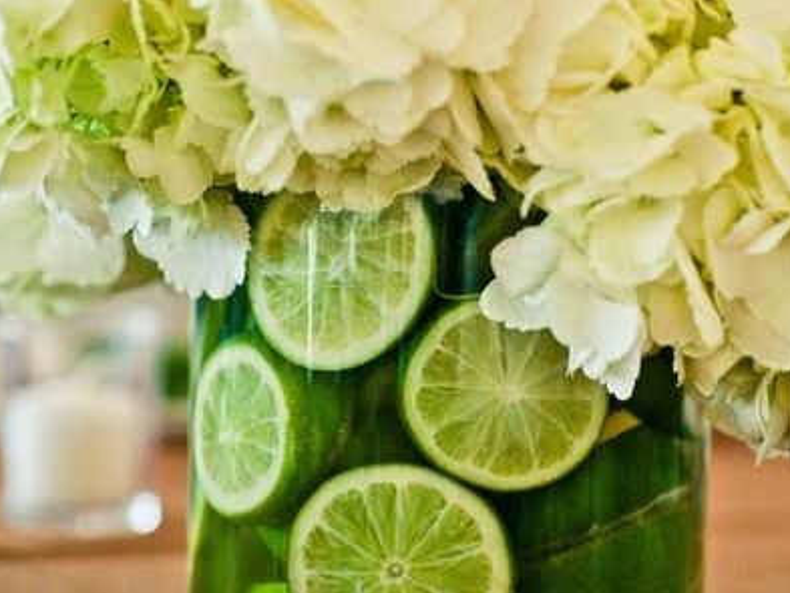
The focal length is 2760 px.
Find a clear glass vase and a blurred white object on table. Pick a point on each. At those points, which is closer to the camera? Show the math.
Clear glass vase: pixel (431, 487), depth ≈ 58.1 cm
Blurred white object on table: pixel (79, 419), depth ≈ 93.9 cm
Depths: 58.1 < 93.9
Answer: clear glass vase
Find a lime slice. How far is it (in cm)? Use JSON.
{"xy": [399, 569], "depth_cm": 58.6}
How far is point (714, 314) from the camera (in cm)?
55.6
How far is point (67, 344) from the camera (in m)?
0.952
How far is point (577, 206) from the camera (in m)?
0.557
